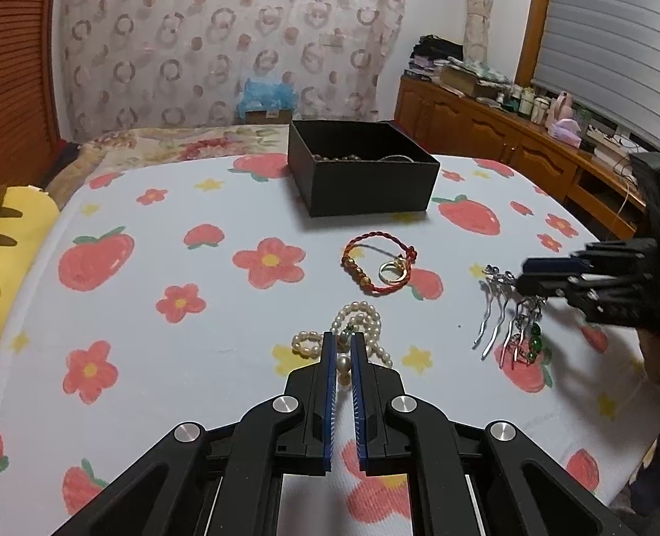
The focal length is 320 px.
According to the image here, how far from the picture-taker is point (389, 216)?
30.8 cm

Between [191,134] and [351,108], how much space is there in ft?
4.187

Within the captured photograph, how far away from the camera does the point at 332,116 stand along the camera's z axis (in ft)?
6.809

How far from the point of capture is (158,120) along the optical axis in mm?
1717

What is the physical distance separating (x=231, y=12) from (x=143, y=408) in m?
2.149

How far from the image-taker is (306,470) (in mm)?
68

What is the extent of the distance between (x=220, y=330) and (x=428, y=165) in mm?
234

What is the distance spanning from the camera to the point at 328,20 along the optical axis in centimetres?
162.1

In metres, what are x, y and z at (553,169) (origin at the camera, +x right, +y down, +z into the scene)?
(0.991, -0.436, 1.108)

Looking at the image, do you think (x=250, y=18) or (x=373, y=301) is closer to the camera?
(x=373, y=301)

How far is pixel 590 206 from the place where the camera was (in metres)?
0.966

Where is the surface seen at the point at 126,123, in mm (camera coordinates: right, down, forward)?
(-1369, -951, 1630)

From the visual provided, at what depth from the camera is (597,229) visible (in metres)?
0.997

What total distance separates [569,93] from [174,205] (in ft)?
6.730

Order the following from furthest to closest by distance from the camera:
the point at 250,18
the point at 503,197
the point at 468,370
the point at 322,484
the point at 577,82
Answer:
the point at 250,18 → the point at 577,82 → the point at 503,197 → the point at 468,370 → the point at 322,484

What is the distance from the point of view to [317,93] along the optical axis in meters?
1.950

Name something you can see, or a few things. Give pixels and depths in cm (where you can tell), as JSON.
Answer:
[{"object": "black box", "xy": [363, 165], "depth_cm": 26.6}, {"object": "wooden sideboard", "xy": [510, 140], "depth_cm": 130.7}, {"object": "gold ring", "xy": [385, 271]}, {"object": "pearl necklace", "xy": [363, 320]}]

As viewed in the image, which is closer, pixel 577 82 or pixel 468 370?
pixel 468 370
